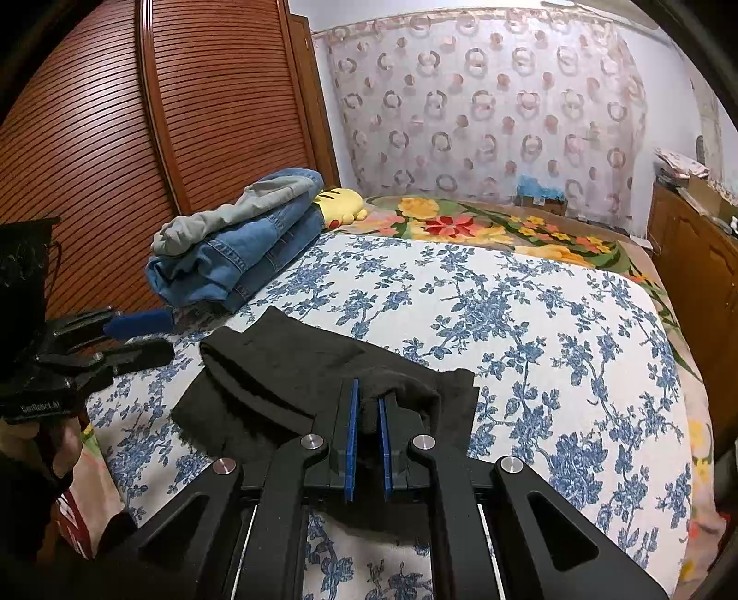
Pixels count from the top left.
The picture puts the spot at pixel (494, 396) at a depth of 0.206 metres.
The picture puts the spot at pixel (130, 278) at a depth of 0.658 metres.
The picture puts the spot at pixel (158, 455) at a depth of 0.199 metres.
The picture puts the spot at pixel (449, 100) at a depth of 1.474 metres.
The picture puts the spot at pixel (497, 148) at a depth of 1.548 metres.
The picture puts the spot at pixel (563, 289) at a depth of 0.293 metres.
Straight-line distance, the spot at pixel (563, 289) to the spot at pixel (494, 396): 0.192 metres.
